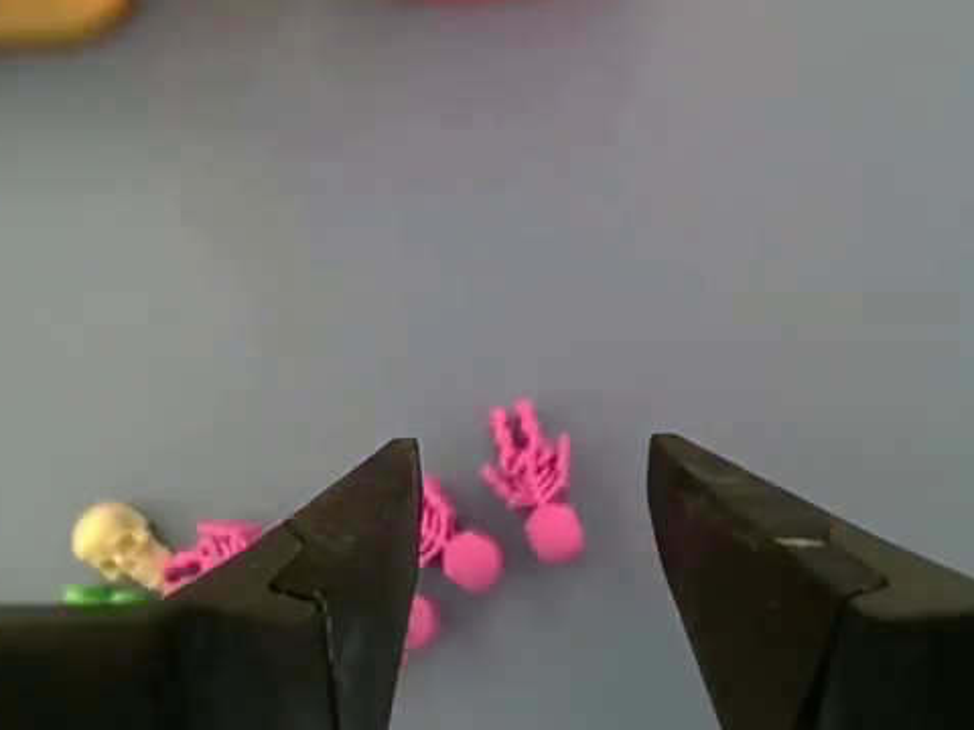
> How far ahead of the fingertips is the cream skull at (122,538), measured along the gripper's pointing direction?
0.033 m
> Which side would I find the cream skull at (122,538) on relative to my fingers, left or right?
left
